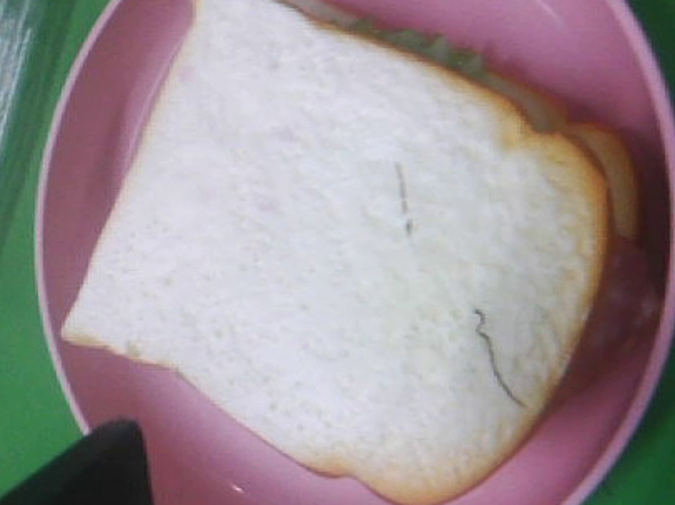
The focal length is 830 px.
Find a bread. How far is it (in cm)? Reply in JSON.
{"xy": [346, 240], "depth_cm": 20.6}
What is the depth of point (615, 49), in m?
0.214
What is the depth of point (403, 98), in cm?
19.9
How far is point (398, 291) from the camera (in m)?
0.200
